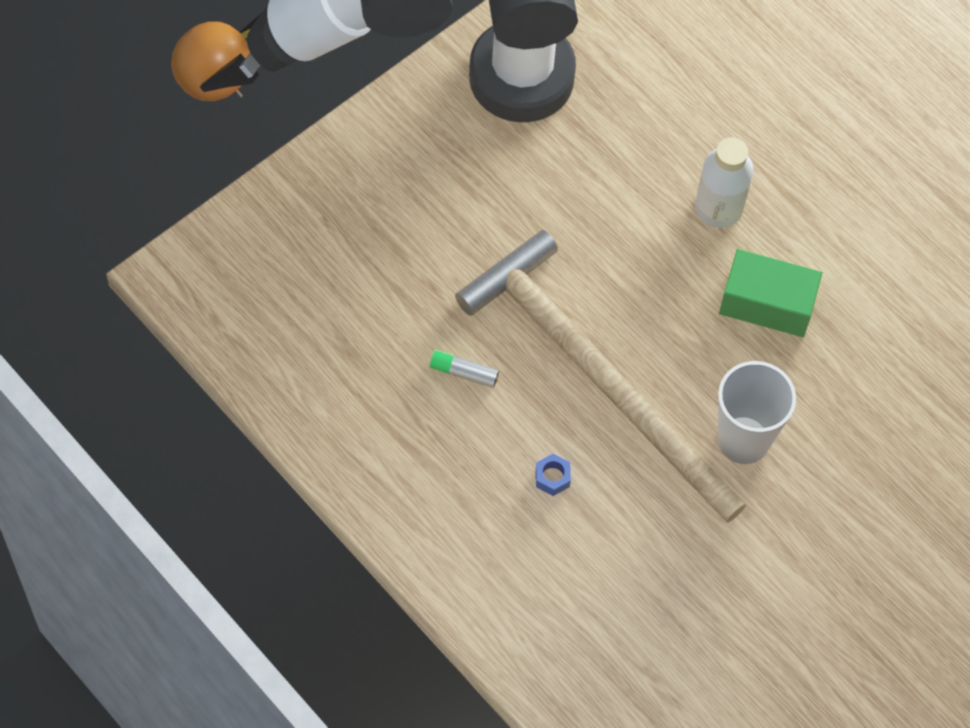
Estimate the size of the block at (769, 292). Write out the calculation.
Physical size ~ 8.5 cm
Endpoints: (728, 281), (813, 304)
Apparent size = sqrt((813 - 728)**2 + (304 - 281)**2) = 88 px
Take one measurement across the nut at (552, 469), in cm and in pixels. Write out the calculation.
Physical size ~ 4.1 cm
Endpoints: (552, 453), (552, 496)
Apparent size = 496 - 453 = 43 px
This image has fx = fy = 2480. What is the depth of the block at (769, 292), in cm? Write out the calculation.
Depth = focal length * physical size / apparent size = 2480 * 8.5 / 88 = 239.5 cm
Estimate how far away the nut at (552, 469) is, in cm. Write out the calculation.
Depth = focal length * physical size / apparent size = 2480 * 4.1 / 43 = 236.5 cm
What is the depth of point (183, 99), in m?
3.350
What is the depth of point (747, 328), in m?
2.423
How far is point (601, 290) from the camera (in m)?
2.436
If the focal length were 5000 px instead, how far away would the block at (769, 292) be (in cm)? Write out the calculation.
Depth = focal length * physical size / apparent size = 5000 * 8.5 / 88 = 483.0 cm
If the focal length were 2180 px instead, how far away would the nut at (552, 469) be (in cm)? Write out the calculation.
Depth = focal length * physical size / apparent size = 2180 * 4.1 / 43 = 207.9 cm
